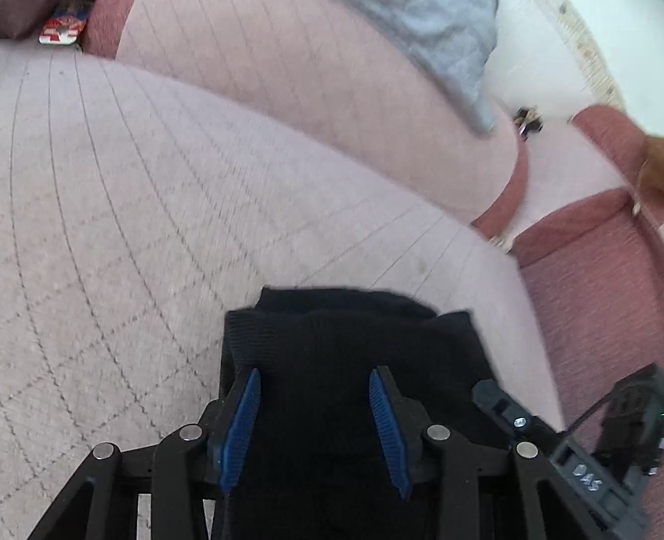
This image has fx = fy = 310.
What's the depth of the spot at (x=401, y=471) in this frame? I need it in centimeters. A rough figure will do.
6
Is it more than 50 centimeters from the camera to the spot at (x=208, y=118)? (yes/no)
No.
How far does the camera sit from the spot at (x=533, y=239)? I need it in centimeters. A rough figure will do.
55
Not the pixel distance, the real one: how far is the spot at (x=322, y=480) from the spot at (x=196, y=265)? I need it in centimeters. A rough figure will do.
13
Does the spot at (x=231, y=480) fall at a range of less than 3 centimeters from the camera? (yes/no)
No.
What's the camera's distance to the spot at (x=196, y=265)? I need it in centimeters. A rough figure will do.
16
